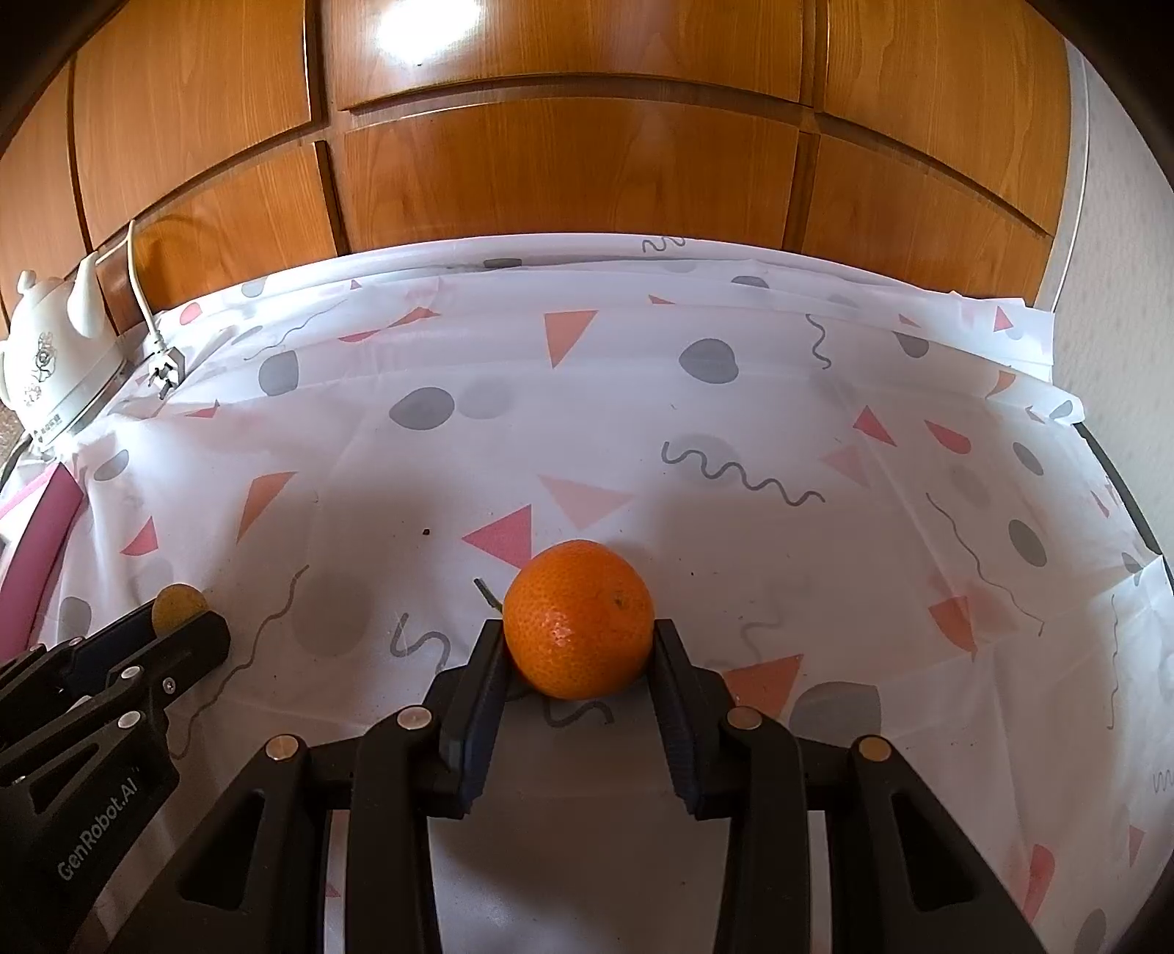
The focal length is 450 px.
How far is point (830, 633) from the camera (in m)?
0.118
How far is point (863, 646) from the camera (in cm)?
11.4
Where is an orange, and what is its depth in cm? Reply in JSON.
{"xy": [577, 610], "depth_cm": 9.9}
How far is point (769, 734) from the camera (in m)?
0.070
